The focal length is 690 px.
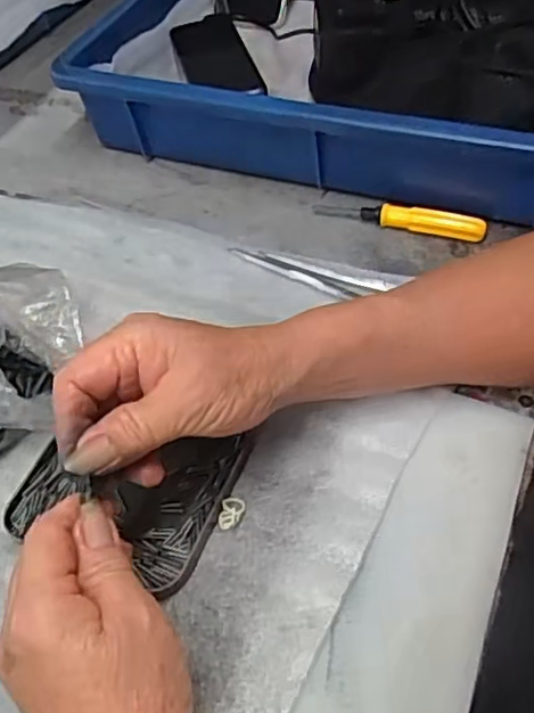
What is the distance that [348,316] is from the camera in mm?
329

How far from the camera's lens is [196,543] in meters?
0.340

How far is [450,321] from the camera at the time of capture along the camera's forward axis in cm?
33.8

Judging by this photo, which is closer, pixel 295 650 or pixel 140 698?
pixel 140 698

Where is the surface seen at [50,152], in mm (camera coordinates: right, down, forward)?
(-180, -171, 569)

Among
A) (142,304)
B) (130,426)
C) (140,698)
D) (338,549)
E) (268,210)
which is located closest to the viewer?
(140,698)

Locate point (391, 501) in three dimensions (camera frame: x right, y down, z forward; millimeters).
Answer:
(59, 68, 334)

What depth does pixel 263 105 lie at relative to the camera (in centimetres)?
44.4

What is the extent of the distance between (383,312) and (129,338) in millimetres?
121

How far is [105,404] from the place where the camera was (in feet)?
0.994

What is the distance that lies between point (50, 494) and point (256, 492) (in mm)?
107

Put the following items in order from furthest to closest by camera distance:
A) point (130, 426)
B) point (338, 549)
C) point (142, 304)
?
1. point (142, 304)
2. point (338, 549)
3. point (130, 426)

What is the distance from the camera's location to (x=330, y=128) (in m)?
0.431

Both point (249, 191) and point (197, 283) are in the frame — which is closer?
point (197, 283)

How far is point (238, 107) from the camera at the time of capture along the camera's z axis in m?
0.451

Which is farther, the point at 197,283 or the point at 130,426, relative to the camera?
the point at 197,283

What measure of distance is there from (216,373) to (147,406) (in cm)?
3.2

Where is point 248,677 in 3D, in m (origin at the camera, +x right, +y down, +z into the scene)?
(-0.008, 0.134, 0.300)

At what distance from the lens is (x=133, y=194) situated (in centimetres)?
52.5

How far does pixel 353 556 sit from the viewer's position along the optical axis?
32.2cm

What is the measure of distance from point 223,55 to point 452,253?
0.247 m

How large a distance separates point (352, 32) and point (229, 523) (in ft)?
1.258

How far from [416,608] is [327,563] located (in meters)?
0.043
